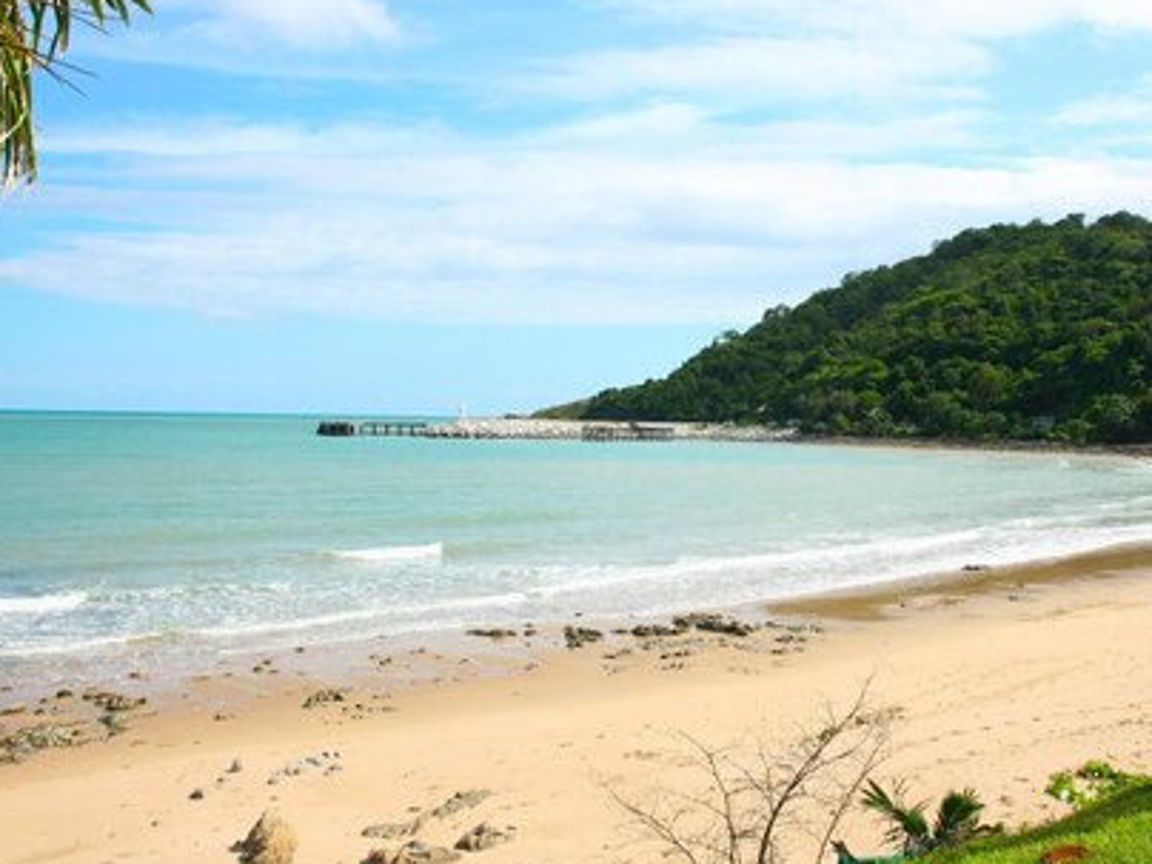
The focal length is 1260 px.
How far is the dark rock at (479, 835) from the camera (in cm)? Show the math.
Opposite edges: (453, 844), (511, 828)
Real size ≈ 35.4 cm
Apparent size = √((511 - 453)² + (844 - 828)²) = 60 px
Distance from the camera = focal length × real size / apparent size = 1260 × 35.4 / 60 = 743.4 cm
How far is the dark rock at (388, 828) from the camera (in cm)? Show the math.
Opposite edges: (360, 835), (424, 820)
Real size ≈ 40.0 cm
Apparent size = √((424 - 360)² + (835 - 820)²) = 66 px
Distance from the camera = focal length × real size / apparent size = 1260 × 40.0 / 66 = 763.6 cm
